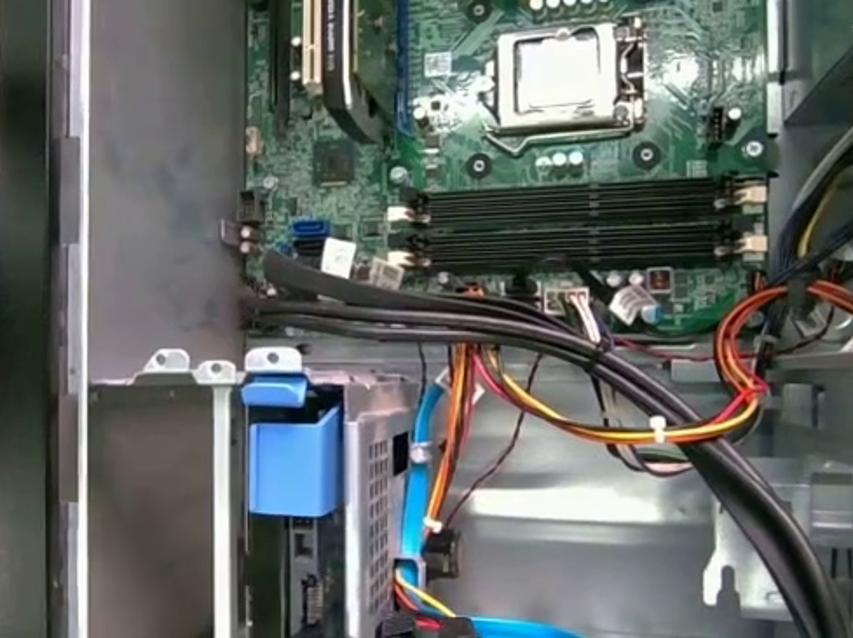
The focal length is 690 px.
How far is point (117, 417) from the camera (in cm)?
25.6
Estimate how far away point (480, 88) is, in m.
0.326
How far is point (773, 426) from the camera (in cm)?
29.8
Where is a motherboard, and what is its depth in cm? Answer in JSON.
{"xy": [529, 122], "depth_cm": 31.7}
